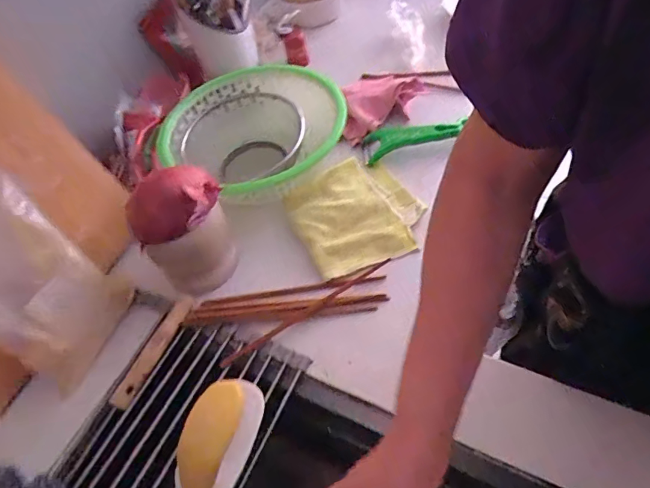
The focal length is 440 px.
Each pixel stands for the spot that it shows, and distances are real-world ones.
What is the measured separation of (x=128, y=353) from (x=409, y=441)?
38.7 centimetres

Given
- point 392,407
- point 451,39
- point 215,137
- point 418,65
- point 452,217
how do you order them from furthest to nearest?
1. point 418,65
2. point 215,137
3. point 392,407
4. point 452,217
5. point 451,39

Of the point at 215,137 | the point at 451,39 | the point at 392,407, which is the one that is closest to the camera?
the point at 451,39

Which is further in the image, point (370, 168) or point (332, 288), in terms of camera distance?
point (370, 168)

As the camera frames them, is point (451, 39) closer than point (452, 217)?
Yes

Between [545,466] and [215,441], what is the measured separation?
0.381 m

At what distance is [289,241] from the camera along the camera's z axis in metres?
0.583

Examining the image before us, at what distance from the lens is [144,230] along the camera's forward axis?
49.3 cm

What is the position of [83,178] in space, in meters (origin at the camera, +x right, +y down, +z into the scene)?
(-0.316, -0.086, 0.571)

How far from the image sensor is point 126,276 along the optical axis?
1.890ft

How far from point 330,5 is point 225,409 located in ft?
2.733

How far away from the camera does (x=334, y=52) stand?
3.286 ft

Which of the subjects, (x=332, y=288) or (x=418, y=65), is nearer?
(x=332, y=288)

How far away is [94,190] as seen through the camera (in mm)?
577

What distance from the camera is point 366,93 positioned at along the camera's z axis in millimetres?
736

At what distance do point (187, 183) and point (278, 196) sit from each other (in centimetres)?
16.1

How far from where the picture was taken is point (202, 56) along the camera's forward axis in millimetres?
893

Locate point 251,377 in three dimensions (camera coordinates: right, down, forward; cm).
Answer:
(-8.3, 15.2, 49.7)

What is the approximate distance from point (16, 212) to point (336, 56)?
746 millimetres

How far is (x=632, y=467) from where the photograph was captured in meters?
0.483

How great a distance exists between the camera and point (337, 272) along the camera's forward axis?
0.557 metres

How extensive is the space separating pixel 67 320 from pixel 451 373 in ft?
1.429

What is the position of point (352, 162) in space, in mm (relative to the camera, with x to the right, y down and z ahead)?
(41, -121, 656)
